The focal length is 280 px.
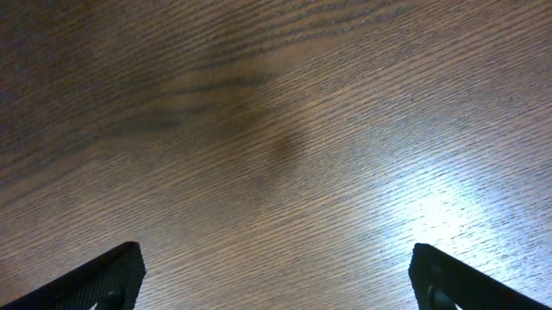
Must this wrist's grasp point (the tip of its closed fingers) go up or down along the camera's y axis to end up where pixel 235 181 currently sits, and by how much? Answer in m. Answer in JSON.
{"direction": "up", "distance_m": 0.020}

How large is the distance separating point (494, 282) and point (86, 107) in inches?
7.16

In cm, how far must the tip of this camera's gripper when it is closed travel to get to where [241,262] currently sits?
7.5

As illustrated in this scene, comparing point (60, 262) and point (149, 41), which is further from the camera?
point (60, 262)

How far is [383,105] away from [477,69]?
0.158 ft

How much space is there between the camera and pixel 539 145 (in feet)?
0.467

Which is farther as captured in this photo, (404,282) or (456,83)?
(404,282)

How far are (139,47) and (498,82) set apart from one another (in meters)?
0.181

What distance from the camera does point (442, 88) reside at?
139mm

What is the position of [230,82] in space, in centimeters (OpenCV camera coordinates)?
(-2.2, -3.7, 14.3)

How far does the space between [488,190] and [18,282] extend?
27.9 cm

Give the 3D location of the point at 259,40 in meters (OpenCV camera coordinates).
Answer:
(-0.007, -0.056, 0.138)

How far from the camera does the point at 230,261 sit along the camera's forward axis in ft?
0.531

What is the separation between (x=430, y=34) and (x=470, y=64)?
0.98 inches

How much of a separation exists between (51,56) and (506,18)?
0.227 m

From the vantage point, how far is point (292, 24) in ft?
0.447

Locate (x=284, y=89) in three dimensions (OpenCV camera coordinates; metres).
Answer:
(0.005, -0.033, 0.142)

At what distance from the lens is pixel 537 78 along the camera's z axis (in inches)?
5.37

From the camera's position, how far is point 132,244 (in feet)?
0.294

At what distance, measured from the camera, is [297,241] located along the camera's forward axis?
0.518 ft

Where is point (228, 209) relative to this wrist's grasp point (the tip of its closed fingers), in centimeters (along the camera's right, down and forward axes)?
(-2.5, -0.4, 6.1)

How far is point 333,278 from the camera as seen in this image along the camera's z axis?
0.530 ft

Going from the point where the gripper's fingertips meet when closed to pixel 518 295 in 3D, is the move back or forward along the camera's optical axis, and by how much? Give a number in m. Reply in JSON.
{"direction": "back", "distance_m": 0.034}

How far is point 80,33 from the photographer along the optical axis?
14.1 cm
